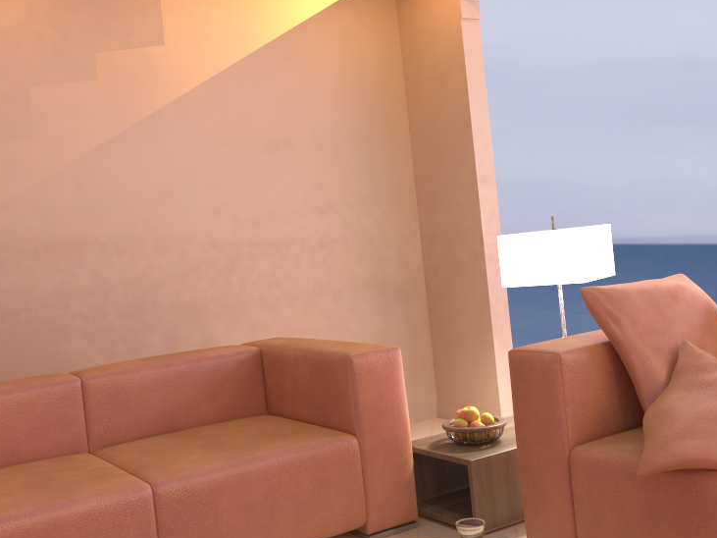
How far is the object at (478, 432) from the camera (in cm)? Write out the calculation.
Edge pixels: (442, 427), (506, 424)
Physical size ≈ 23.7 cm
Apparent size = √((506 − 442)² + (427 − 424)²) = 64 px
Focal length ≈ 870 px
Depth = focal length × physical size / apparent size = 870 × 23.7 / 64 = 322.2 cm
